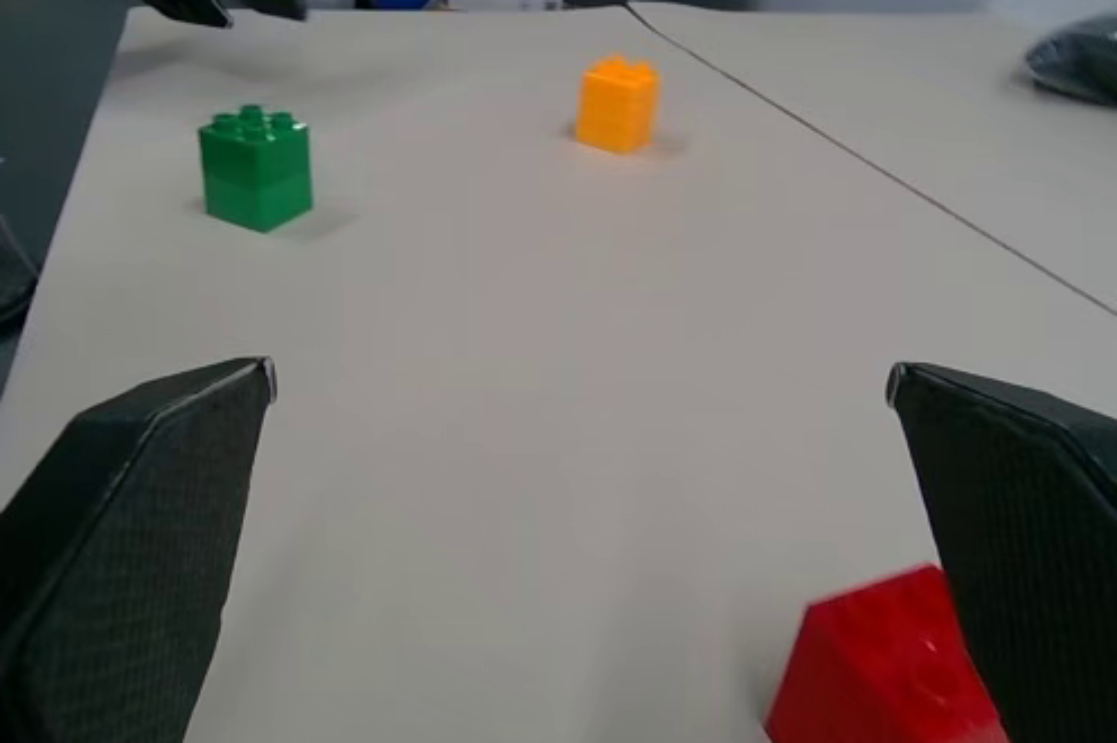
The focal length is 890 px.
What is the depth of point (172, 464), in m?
0.07
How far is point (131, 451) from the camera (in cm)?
6.9
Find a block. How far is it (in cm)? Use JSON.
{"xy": [883, 721], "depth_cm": 14.3}
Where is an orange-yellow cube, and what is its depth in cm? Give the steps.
Location: (618, 91)
Edges: (610, 149), (625, 62)
Size in the image = sqrt((625 - 610)^2 + (149 - 62)^2) = 88 px
Actual size ≈ 4.5 cm
Distance from the camera = focal length * actual size / size in the image = 890 * 4.5 / 88 = 45.5 cm
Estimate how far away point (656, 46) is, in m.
0.65
